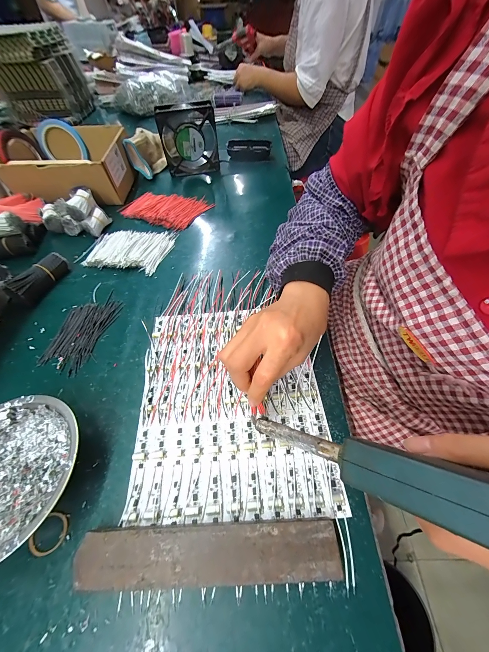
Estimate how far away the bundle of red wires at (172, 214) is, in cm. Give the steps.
Edge pixels: (120, 212), (213, 204)
Actual size ≈ 19.3 cm
Size in the image = √((213 − 120)² + (212 − 204)²) = 93 px
Focal length ≈ 230 px
Depth = focal length × actual size ÷ size in the image = 230 × 19.3 ÷ 93 = 47.7 cm
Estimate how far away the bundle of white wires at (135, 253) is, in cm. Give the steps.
Edge pixels: (81, 263), (177, 234)
Actual size ≈ 17.8 cm
Size in the image = √((177 − 81)² + (263 − 234)²) = 100 px
Depth = focal length × actual size ÷ size in the image = 230 × 17.8 ÷ 100 = 40.9 cm
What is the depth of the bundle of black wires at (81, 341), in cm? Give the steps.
Edge pixels: (109, 296), (59, 370)
Actual size ≈ 12.3 cm
Size in the image = √((109 − 59)² + (370 − 296)²) = 89 px
Depth = focal length × actual size ÷ size in the image = 230 × 12.3 ÷ 89 = 31.8 cm
